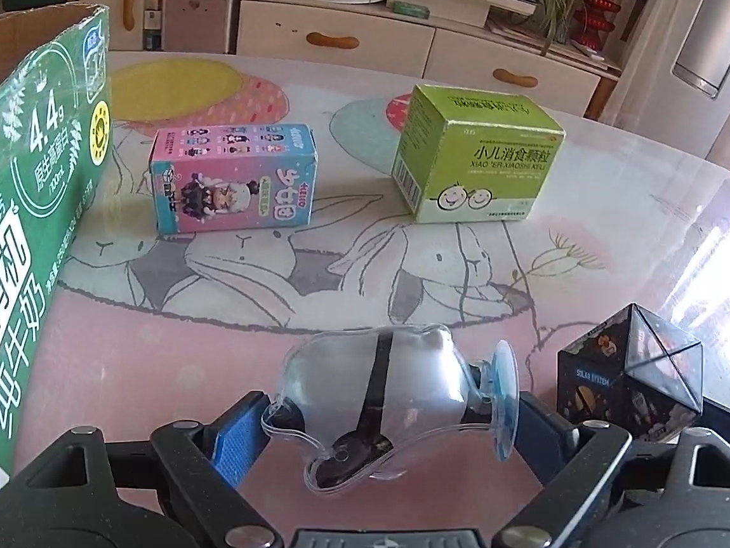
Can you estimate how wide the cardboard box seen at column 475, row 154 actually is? roughly 9.2 centimeters
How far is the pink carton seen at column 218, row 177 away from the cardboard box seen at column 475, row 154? roughly 13.4 centimeters
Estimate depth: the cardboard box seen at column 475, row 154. roughly 24.7 centimeters
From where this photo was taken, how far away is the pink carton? roughly 21.1 centimeters
